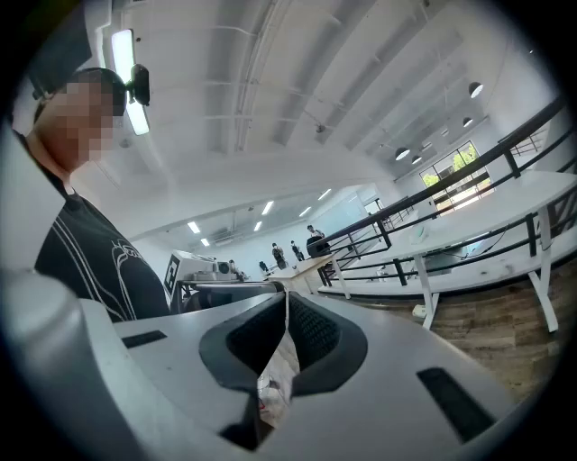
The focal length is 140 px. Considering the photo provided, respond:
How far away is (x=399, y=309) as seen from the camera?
1.091m

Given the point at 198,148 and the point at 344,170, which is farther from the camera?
the point at 344,170

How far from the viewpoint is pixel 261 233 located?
271.36 inches

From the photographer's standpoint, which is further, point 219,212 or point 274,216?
point 274,216

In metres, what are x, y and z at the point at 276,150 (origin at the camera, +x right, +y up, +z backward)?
(-0.284, 1.977, -3.146)

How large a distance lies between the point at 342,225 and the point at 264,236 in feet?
12.730

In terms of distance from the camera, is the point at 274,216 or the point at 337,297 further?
the point at 274,216

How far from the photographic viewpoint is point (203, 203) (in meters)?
2.289

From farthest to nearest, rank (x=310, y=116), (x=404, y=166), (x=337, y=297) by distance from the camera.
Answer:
(x=404, y=166) > (x=310, y=116) > (x=337, y=297)

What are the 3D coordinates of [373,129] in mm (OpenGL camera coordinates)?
(2914, 3401, -3555)

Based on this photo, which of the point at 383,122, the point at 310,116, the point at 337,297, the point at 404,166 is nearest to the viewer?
the point at 337,297

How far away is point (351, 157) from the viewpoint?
4.468 metres

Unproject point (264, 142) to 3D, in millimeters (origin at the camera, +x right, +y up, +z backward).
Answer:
(-573, 2165, -3048)

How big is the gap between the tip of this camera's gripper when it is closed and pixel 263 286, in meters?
0.040

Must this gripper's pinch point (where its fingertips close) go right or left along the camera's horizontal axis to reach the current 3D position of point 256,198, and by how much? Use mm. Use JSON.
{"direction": "left", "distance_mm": 629}

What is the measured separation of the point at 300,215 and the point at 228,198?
4.801 m

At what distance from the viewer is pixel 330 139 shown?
394.0cm

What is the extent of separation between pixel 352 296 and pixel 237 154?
3.538 m

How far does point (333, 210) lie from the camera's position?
264.24 inches

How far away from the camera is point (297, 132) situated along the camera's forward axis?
3.187 metres

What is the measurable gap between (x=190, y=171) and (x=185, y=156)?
1.219 ft

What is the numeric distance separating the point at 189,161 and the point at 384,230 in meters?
3.545

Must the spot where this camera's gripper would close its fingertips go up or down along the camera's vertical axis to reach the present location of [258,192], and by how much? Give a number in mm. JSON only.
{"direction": "up", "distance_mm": 829}

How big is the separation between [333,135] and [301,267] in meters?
4.235

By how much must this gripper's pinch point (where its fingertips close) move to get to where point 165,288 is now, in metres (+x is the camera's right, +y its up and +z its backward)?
(-0.186, -0.041, -0.056)

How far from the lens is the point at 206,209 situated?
229.5 cm

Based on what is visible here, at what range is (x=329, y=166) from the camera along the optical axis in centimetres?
383.2
